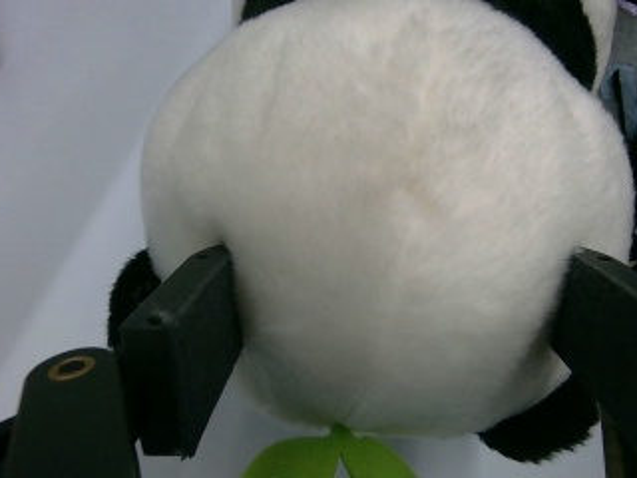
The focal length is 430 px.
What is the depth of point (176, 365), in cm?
6.1
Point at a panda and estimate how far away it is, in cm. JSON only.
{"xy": [385, 218], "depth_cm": 7.4}
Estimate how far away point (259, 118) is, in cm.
8.0
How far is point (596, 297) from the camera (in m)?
0.074
